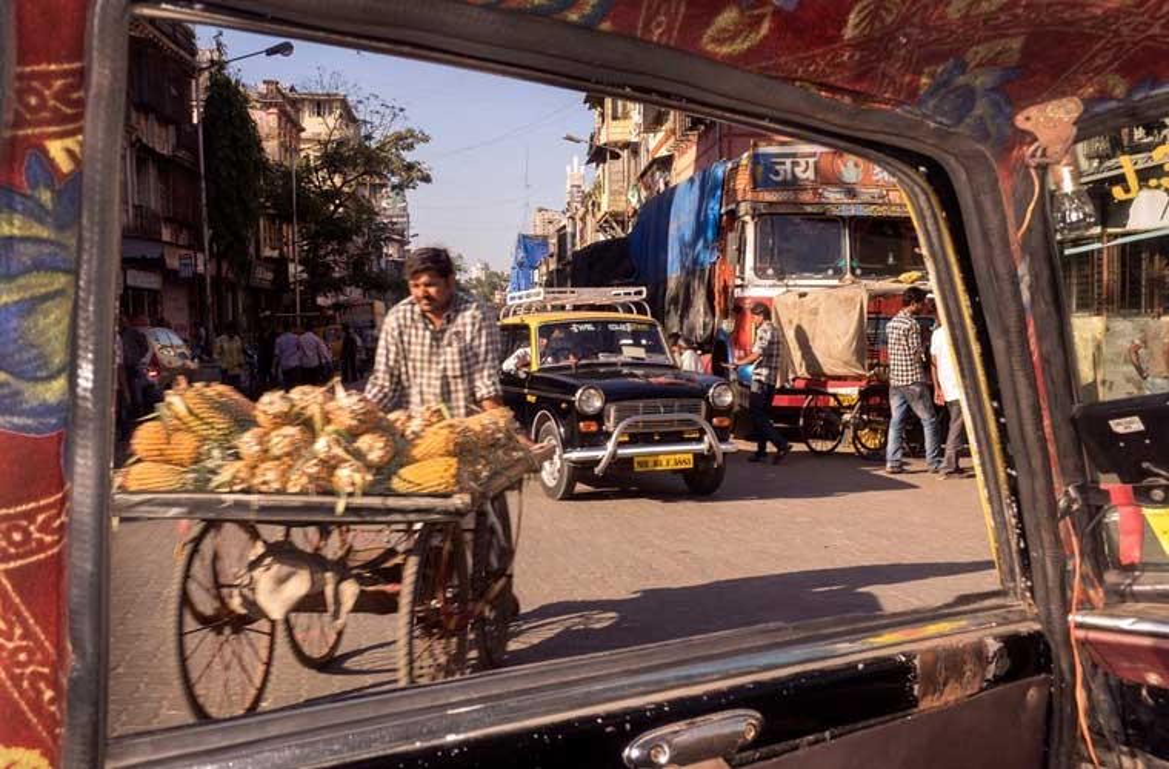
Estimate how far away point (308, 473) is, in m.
2.811
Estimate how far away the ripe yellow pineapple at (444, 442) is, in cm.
331.1
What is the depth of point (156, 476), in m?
2.467
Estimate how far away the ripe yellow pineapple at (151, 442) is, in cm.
262.7
